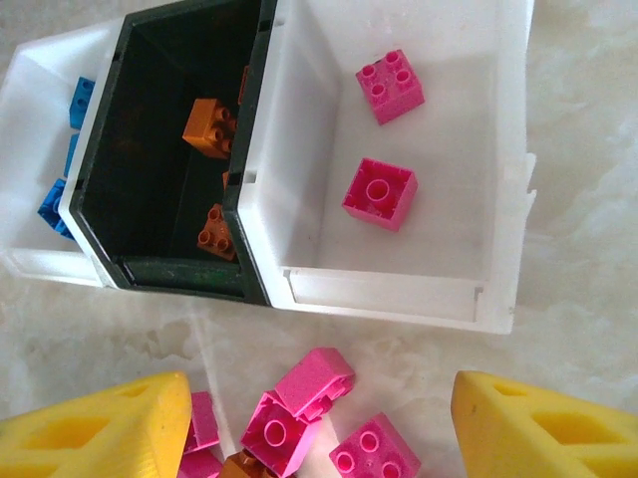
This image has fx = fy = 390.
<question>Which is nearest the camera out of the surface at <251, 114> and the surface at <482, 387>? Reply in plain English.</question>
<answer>Depth-wise, of the surface at <251, 114> and the surface at <482, 387>, the nearer is the surface at <482, 387>.</answer>
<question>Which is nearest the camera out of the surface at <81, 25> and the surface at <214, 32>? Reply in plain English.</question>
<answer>Depth-wise, of the surface at <81, 25> and the surface at <214, 32>, the nearer is the surface at <214, 32>.</answer>
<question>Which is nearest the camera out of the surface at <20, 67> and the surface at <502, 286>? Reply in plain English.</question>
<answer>Depth-wise, of the surface at <20, 67> and the surface at <502, 286>, the nearer is the surface at <502, 286>.</answer>
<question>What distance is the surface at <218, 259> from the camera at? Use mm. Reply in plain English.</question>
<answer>The estimated depth of the surface at <218, 259> from the camera is 272 millimetres.</answer>
